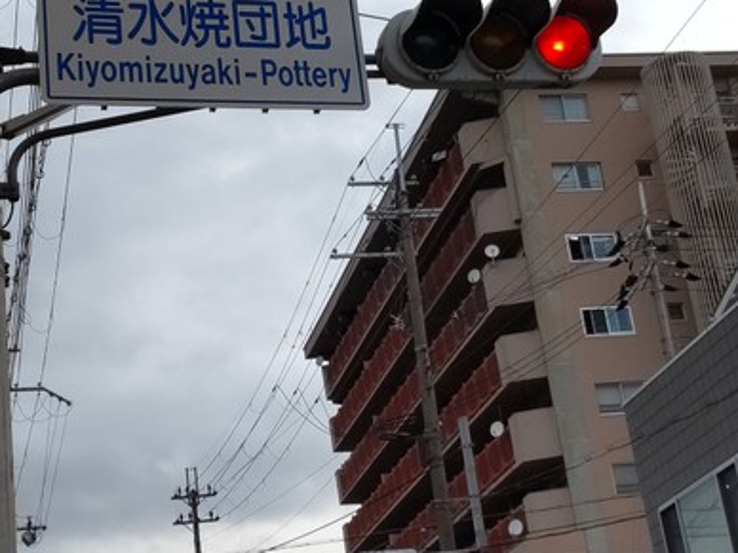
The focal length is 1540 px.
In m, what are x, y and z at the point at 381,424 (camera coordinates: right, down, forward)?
(0.50, 5.69, 59.51)

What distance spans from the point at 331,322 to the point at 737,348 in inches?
1730

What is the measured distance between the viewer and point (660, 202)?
145 ft

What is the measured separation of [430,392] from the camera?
3120 cm

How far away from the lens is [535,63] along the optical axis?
736 cm

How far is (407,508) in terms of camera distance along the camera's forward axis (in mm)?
56664

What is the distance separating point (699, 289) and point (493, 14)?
36.8m

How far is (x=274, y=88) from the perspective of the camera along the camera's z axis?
7403 millimetres

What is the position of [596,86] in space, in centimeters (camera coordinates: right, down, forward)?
(685, -573, 4599)

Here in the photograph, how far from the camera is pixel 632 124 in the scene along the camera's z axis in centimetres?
4567

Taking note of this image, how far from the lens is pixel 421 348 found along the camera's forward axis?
104 ft

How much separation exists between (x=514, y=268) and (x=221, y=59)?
37.5 m

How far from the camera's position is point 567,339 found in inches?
1706

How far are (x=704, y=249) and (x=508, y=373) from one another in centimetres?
653

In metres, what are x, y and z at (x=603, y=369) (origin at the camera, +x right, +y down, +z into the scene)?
(6.58, 2.59, 43.06)

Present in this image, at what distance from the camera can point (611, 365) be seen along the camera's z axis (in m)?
43.1
